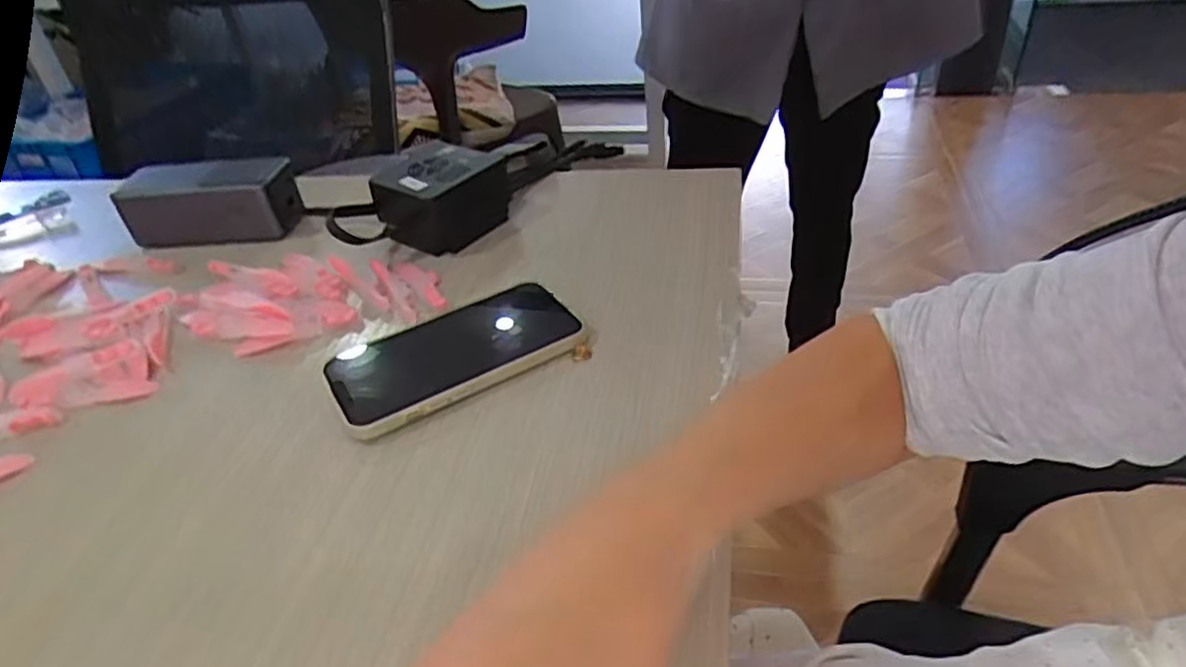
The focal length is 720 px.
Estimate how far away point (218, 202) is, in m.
0.56
